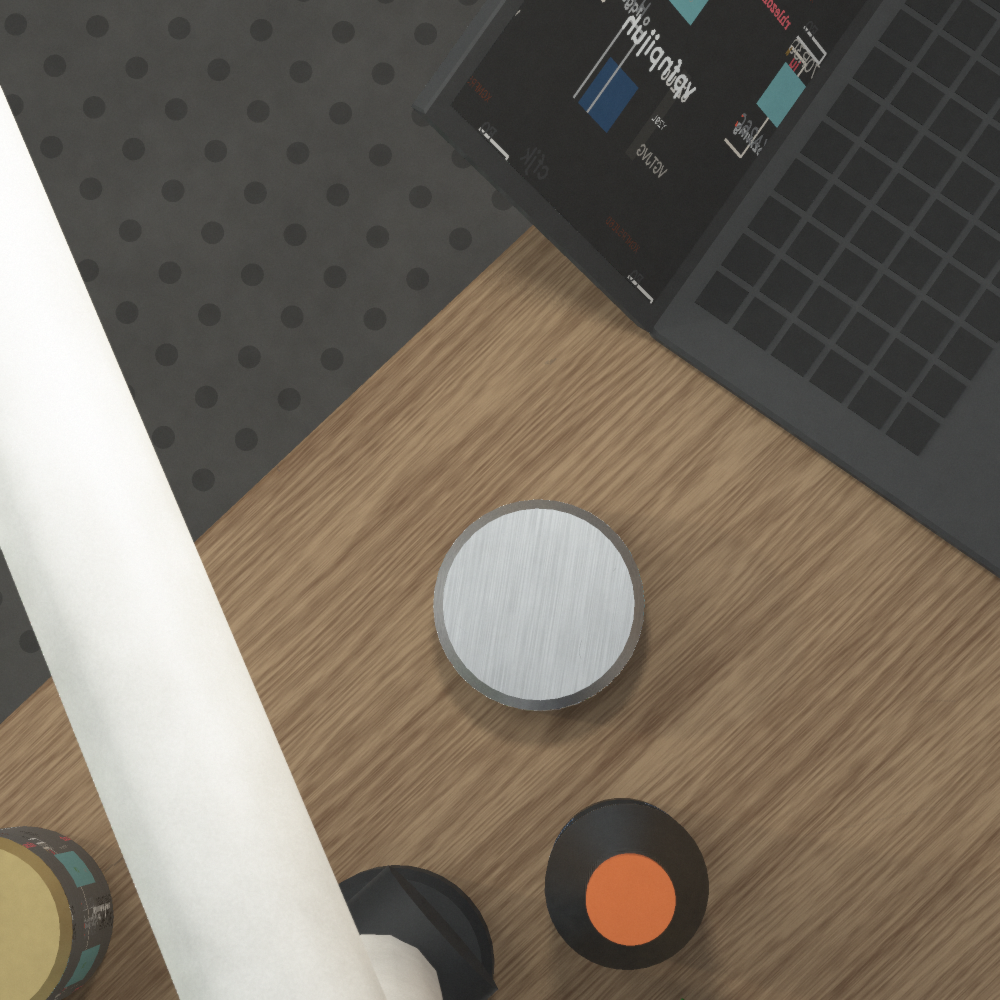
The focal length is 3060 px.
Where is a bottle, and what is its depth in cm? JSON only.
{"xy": [626, 884], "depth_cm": 102.2}
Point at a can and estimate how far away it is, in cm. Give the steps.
Location: (538, 605)
Opposite edges: (464, 530), (613, 679)
Size in pixels = sqrt((613 - 464)^2 + (679 - 530)^2) = 211 px
Real size ≈ 8.5 cm
Distance = focal length * real size / size in pixels = 3060 * 8.5 / 211 = 123.3 cm
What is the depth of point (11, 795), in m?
1.261
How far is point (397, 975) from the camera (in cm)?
101.4
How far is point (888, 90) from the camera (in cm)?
126.1
